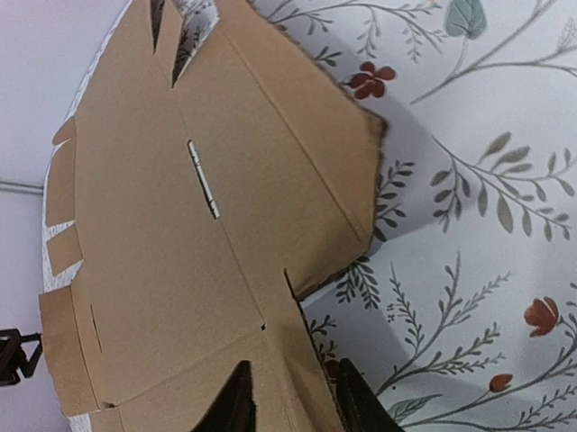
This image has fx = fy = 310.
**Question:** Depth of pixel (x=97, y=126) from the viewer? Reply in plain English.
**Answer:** The depth at pixel (x=97, y=126) is 32.6 cm.

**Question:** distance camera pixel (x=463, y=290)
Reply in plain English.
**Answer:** Seen from the camera, pixel (x=463, y=290) lies at a depth of 8.5 cm.

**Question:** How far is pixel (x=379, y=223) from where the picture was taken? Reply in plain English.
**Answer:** Measured from the camera, pixel (x=379, y=223) is 10.6 cm away.

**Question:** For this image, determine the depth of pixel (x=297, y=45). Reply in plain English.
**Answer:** The z-distance from the camera to pixel (x=297, y=45) is 13.6 cm.

